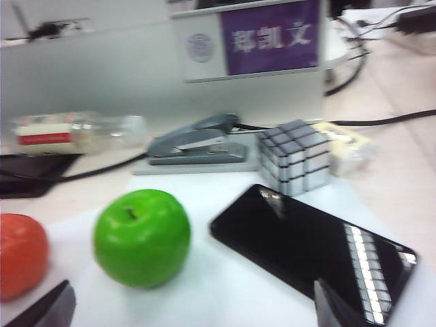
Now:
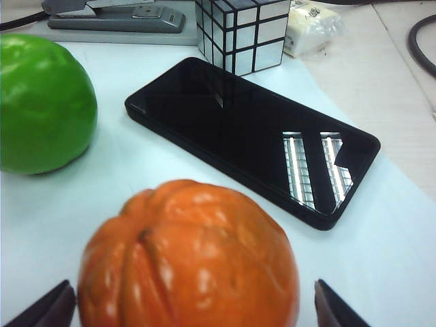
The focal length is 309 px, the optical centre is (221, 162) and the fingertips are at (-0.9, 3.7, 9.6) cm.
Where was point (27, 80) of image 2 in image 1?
[154, 224]
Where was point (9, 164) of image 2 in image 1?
[134, 281]
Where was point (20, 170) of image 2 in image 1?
[140, 285]
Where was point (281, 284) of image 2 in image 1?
out of view
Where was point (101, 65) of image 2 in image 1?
[187, 192]
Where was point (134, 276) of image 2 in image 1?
out of view
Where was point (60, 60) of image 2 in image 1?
[173, 207]
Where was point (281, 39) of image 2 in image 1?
[325, 167]
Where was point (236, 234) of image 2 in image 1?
out of view
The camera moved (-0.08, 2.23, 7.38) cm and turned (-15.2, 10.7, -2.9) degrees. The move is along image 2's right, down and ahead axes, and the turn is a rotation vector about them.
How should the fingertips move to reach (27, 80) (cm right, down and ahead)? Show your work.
Match in image 1: (154, 224)
Lens distortion: small
Without the rotation = (154, 224) rotated by (15.2, -10.7, 2.9) degrees = (91, 137)
Disparity in x = 91 - 27 = 64 px
Pixels from centre = 91 - 221 = -130 px
Depth = (focal length * move right - pixels from centre * move ahead) / disparity = (309 * (-0.08) - (-130) * 7.38) / 64 = (-24.72 - (-959.4)) / 64 = 934.68 / 64 = 14.6 cm
Right of the camera = (x - centre x) * depth / focal length = (27 - 221) * 14.6 / 309 = -9.2 cm
Down from the camera = (y - centre y) * depth / focal length = (80 - 162) * 14.6 / 309 = -3.9 cm
Offset = (right, down, depth) - fingertips = (-9.2, -3.9, 14.6) - (-0.9, 3.7, 9.6) = (-8.3, -7.6, 5.0) cm
Between the fingers? no
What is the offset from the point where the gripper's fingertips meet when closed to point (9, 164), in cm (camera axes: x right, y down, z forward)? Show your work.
Match in image 1: (134, 281)
Lens distortion: small
Without the rotation = (134, 281) rotated by (15.2, -10.7, 2.9) degrees = (71, 193)
Disparity in x = 71 - 9 = 62 px
Pixels from centre = 71 - 221 = -150 px
Depth = (focal length * move right - pixels from centre * move ahead) / disparity = (309 * (-0.08) - (-150) * 7.38) / 62 = (-24.72 - (-1107)) / 62 = 1082.28 / 62 = 17.5 cm
Right of the camera = (x - centre x) * depth / focal length = (9 - 221) * 17.5 / 309 = -12.0 cm
Down from the camera = (y - centre y) * depth / focal length = (164 - 162) * 17.5 / 309 = 0.1 cm
Offset = (right, down, depth) - fingertips = (-12.0, 0.1, 17.5) - (-0.9, 3.7, 9.6) = (-11.1, -3.6, 7.9) cm
Between the fingers? no
